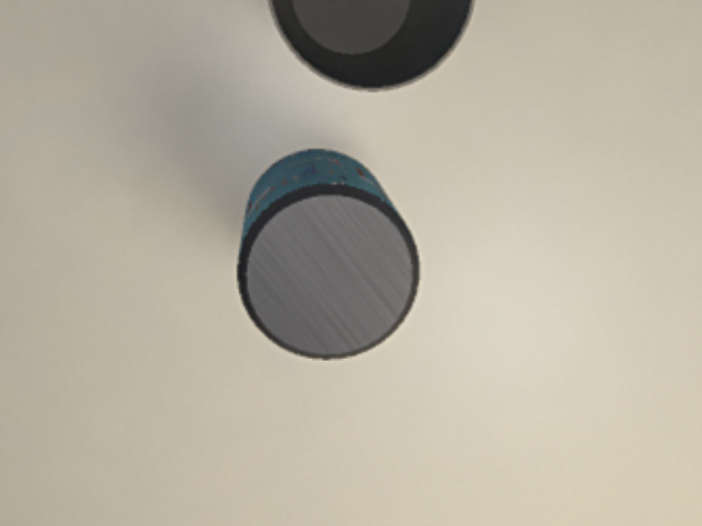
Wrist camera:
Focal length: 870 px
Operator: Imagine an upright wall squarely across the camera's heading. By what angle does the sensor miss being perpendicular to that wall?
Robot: 16 degrees
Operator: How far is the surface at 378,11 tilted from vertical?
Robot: 90 degrees
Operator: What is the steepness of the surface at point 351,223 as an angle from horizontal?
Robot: 0 degrees
